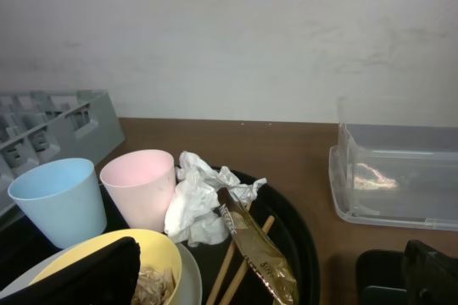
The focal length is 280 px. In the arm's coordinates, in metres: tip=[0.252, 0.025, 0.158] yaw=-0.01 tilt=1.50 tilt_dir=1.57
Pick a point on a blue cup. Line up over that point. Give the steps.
Blue cup: pixel (69, 208)
Going straight down, the gripper lands: below the image
Gap right in the image ~ -0.210 m
Gap up in the image ~ 0.148 m
Image right, in the arm's axes = (cos(yaw), sin(yaw)) = (cos(-0.01), sin(-0.01)) = (1.000, -0.010)
Image up, in the arm's axes = (-sin(yaw), cos(yaw)) = (0.010, 1.000)
Move = gap right * image right + gap up * image up = -0.210 * (1.000, -0.010) + 0.148 * (0.010, 1.000) = (-0.209, 0.150) m
Goal = tip + move = (0.252, 0.025) + (-0.209, 0.150) = (0.043, 0.175) m
Length of the move = sqrt((-0.209)**2 + 0.150**2) = 0.257 m
Already lined up (within 0.02 m)? 0.257 >= 0.02, so no
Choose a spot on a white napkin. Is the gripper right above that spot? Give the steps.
White napkin: pixel (192, 224)
Going straight down, the gripper lands: below the image
Gap right in the image ~ -0.093 m
Gap up in the image ~ 0.166 m
Image right, in the arm's axes = (cos(yaw), sin(yaw)) = (cos(-0.01), sin(-0.01)) = (1.000, -0.010)
Image up, in the arm's axes = (-sin(yaw), cos(yaw)) = (0.010, 1.000)
Move = gap right * image right + gap up * image up = -0.093 * (1.000, -0.010) + 0.166 * (0.010, 1.000) = (-0.091, 0.167) m
Goal = tip + move = (0.252, 0.025) + (-0.091, 0.167) = (0.161, 0.192) m
Length of the move = sqrt((-0.091)**2 + 0.167**2) = 0.190 m
Lined up (within 0.02 m)? 0.190 >= 0.02, so no
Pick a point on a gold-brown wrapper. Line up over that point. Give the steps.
Gold-brown wrapper: pixel (265, 257)
Going straight down, the gripper lands: below the image
Gap right in the image ~ -0.009 m
Gap up in the image ~ 0.117 m
Image right, in the arm's axes = (cos(yaw), sin(yaw)) = (cos(-0.01), sin(-0.01)) = (1.000, -0.010)
Image up, in the arm's axes = (-sin(yaw), cos(yaw)) = (0.010, 1.000)
Move = gap right * image right + gap up * image up = -0.009 * (1.000, -0.010) + 0.117 * (0.010, 1.000) = (-0.008, 0.117) m
Goal = tip + move = (0.252, 0.025) + (-0.008, 0.117) = (0.244, 0.142) m
Length of the move = sqrt((-0.008)**2 + 0.117**2) = 0.117 m
Already lined up (within 0.02 m)? 0.117 >= 0.02, so no
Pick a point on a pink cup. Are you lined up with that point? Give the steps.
Pink cup: pixel (138, 174)
Going straight down, the gripper lands: below the image
Gap right in the image ~ -0.165 m
Gap up in the image ~ 0.211 m
Image right, in the arm's axes = (cos(yaw), sin(yaw)) = (cos(-0.01), sin(-0.01)) = (1.000, -0.010)
Image up, in the arm's axes = (-sin(yaw), cos(yaw)) = (0.010, 1.000)
Move = gap right * image right + gap up * image up = -0.165 * (1.000, -0.010) + 0.211 * (0.010, 1.000) = (-0.163, 0.213) m
Goal = tip + move = (0.252, 0.025) + (-0.163, 0.213) = (0.089, 0.238) m
Length of the move = sqrt((-0.163)**2 + 0.213**2) = 0.268 m
Lined up (within 0.02 m)? 0.268 >= 0.02, so no
